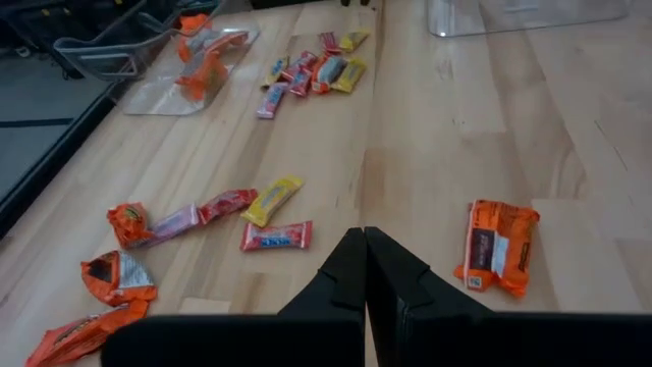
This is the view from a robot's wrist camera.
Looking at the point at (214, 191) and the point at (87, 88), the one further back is the point at (87, 88).
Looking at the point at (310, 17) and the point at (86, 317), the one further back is the point at (310, 17).
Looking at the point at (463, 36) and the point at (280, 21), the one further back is the point at (280, 21).
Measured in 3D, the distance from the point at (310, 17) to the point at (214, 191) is 36.1 centimetres.
